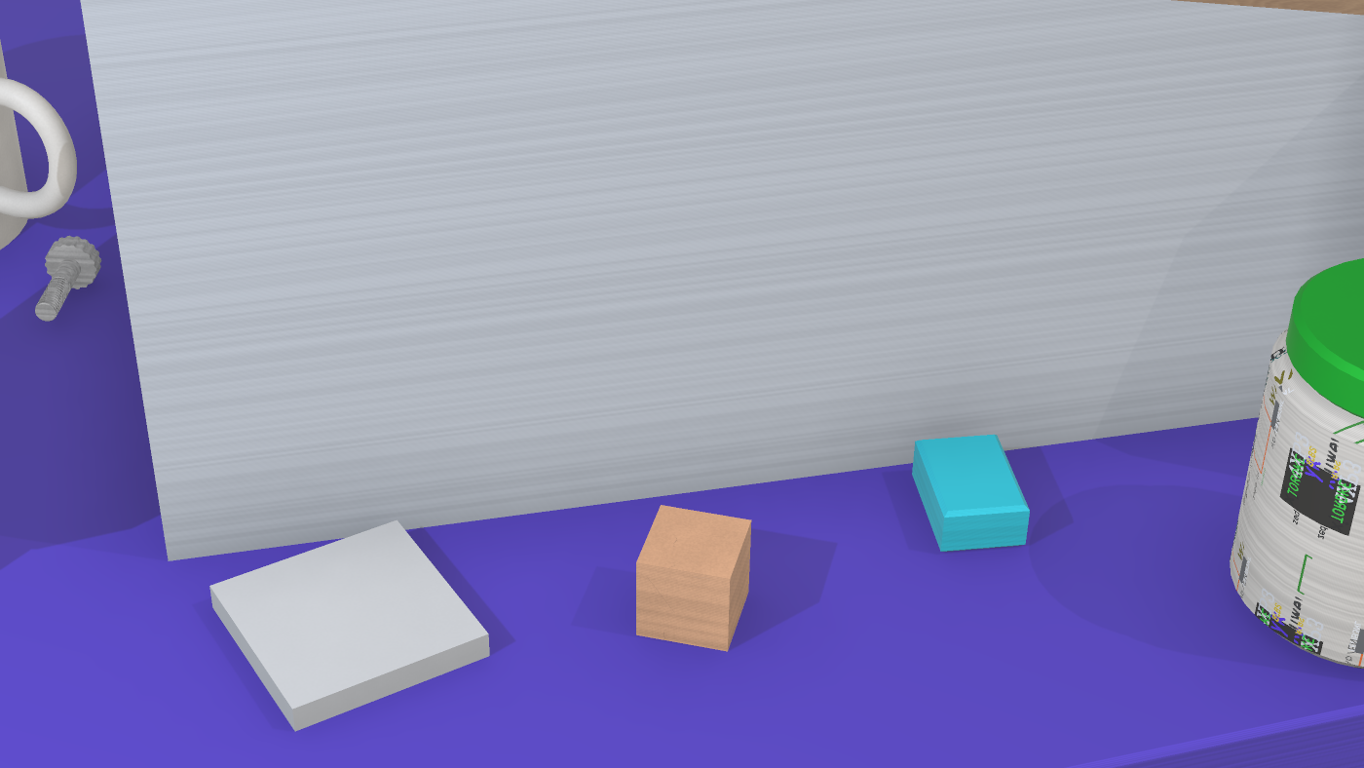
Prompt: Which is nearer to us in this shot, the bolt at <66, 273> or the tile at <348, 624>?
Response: the tile

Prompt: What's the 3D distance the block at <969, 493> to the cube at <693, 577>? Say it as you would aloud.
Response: ten centimetres

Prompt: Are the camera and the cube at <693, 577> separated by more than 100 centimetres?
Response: nope

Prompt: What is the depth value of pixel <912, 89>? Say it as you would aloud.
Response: sixty-five centimetres

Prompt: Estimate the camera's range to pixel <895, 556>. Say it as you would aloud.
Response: seventy centimetres

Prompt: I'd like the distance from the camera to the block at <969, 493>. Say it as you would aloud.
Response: seventy centimetres

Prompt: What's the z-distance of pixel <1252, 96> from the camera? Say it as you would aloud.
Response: sixty-eight centimetres

